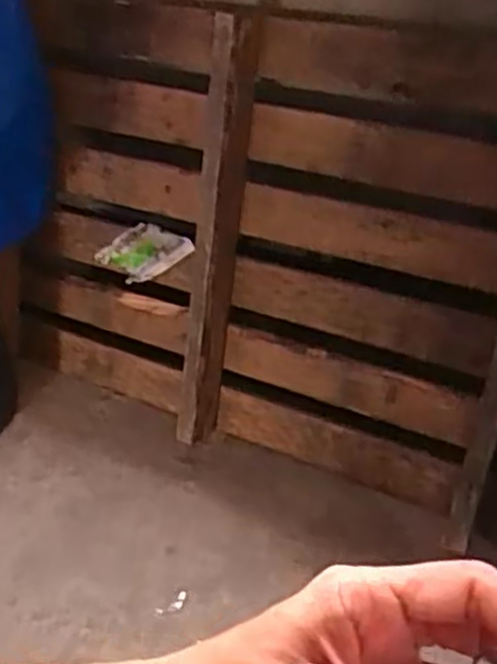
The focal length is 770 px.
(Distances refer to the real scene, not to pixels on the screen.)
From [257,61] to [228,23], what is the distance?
96 mm

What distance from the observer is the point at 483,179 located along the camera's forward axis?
3.556 ft

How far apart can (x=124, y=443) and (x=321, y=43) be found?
770 millimetres

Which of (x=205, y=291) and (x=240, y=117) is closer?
(x=240, y=117)

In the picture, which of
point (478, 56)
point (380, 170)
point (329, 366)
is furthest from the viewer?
point (329, 366)

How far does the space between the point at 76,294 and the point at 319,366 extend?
486 mm

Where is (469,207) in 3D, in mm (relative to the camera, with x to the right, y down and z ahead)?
(307, -175, 1108)

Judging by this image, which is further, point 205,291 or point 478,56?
point 205,291

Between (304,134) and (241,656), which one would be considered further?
(304,134)

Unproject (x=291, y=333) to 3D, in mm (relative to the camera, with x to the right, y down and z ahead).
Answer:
(69, 2, 1288)

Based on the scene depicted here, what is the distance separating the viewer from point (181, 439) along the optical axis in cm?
138.3

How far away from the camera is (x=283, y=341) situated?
4.248ft

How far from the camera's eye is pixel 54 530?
1290 millimetres

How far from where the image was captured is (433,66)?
1065mm

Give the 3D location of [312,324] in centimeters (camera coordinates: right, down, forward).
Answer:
(10.3, -1.4, 126.7)

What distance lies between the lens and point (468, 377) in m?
1.172

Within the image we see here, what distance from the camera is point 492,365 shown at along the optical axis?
1149mm

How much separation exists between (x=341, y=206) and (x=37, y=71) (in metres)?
0.565

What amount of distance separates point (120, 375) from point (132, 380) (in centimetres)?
2.5

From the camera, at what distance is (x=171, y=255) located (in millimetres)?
1324

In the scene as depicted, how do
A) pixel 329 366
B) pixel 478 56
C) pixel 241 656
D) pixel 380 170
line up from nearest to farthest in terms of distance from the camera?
pixel 241 656 < pixel 478 56 < pixel 380 170 < pixel 329 366

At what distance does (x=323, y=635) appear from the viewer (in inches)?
9.00

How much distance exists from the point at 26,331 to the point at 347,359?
66.4 centimetres
